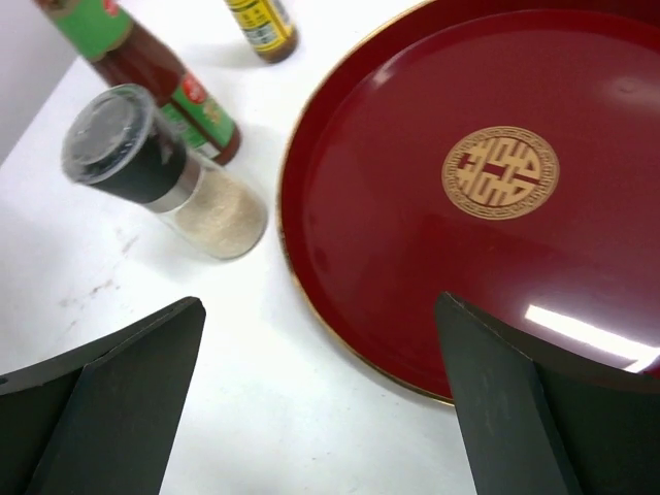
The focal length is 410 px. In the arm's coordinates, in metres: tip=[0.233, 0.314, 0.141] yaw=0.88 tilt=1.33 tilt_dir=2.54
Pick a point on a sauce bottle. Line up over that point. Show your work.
Sauce bottle: at (120, 48)
Where the gripper would land: (391, 356)
Error right in the image ~ -0.132 m
Error up in the image ~ 0.182 m
Image right, in the arm's axes = (cos(yaw), sin(yaw)) = (cos(0.88), sin(0.88)) = (0.637, 0.771)
Image up, in the arm's axes = (-sin(yaw), cos(yaw)) = (-0.771, 0.637)
Move = error right * image right + error up * image up = -0.132 * (0.637, 0.771) + 0.182 * (-0.771, 0.637) = (-0.224, 0.014) m
Target = tip + move = (0.233, 0.314) + (-0.224, 0.014) = (0.009, 0.328) m
Length of the move = sqrt((-0.224)**2 + 0.014**2) = 0.224 m
Already lined up (within 0.02 m)? 0.224 >= 0.02, so no
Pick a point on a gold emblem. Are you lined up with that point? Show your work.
Gold emblem: at (500, 172)
Where the gripper would land: (391, 356)
Error right in the image ~ 0.081 m
Error up in the image ~ 0.112 m
Image right, in the arm's axes = (cos(yaw), sin(yaw)) = (cos(0.88), sin(0.88)) = (0.637, 0.771)
Image up, in the arm's axes = (-sin(yaw), cos(yaw)) = (-0.771, 0.637)
Move = error right * image right + error up * image up = 0.081 * (0.637, 0.771) + 0.112 * (-0.771, 0.637) = (-0.035, 0.134) m
Target = tip + move = (0.233, 0.314) + (-0.035, 0.134) = (0.198, 0.448) m
Length of the move = sqrt((-0.035)**2 + 0.134**2) = 0.138 m
Lined up (within 0.02 m)? 0.138 >= 0.02, so no
